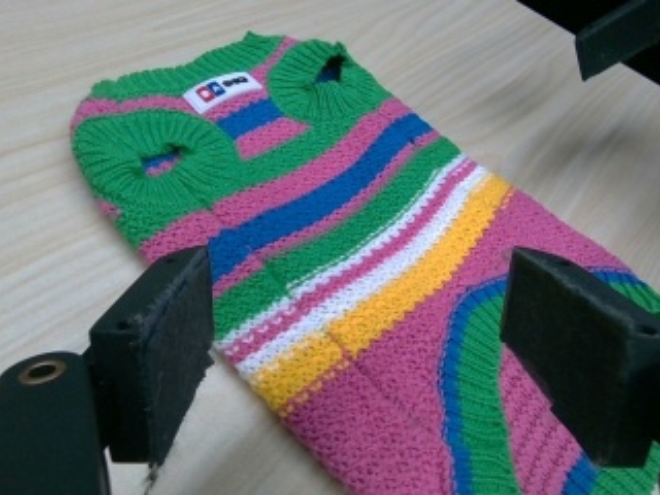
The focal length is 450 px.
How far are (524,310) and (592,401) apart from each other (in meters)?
0.022

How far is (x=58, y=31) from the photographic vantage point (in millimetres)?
229

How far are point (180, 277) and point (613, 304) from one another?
0.245 ft

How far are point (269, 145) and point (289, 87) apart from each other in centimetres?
4.4

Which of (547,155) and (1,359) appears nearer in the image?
(1,359)

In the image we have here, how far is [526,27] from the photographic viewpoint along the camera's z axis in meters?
0.364

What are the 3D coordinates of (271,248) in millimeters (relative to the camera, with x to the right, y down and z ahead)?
(-22, 0, 169)

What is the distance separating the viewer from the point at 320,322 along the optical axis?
15.6cm

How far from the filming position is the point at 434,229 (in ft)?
0.645

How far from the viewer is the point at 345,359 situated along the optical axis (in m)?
0.151

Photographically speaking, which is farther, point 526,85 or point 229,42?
point 526,85

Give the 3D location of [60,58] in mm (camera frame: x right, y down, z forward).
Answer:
(-134, -94, 217)

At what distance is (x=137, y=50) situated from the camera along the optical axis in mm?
234

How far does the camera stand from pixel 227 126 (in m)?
0.205

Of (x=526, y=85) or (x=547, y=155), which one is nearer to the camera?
(x=547, y=155)

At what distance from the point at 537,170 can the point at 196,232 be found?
192 mm

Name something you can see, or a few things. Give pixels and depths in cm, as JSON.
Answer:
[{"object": "sweater", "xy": [368, 269], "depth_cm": 17.4}]

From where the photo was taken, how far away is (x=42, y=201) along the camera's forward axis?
169 mm
